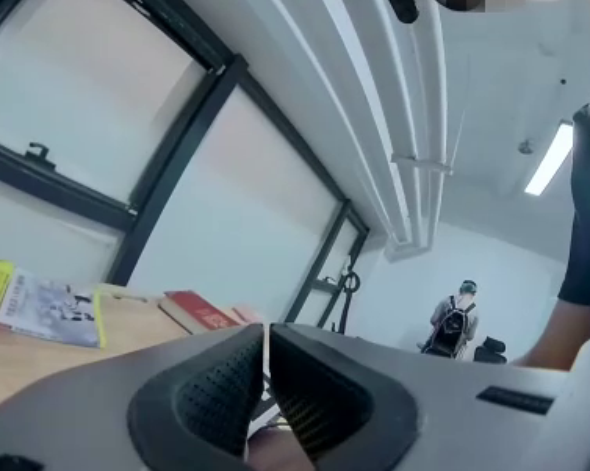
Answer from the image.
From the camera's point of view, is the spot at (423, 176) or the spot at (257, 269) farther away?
The spot at (423, 176), I'd say.

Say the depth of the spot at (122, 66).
Maybe 61.3cm.

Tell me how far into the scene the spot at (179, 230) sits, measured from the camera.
The spot at (179, 230) sits about 110.6cm away.

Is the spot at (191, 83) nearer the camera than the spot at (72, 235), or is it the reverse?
It looks like the spot at (72, 235) is nearer.

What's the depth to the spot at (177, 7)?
I'd say 61.6cm.

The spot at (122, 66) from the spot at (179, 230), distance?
79.3cm

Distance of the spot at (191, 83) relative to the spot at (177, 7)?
My estimate is 34.1cm.

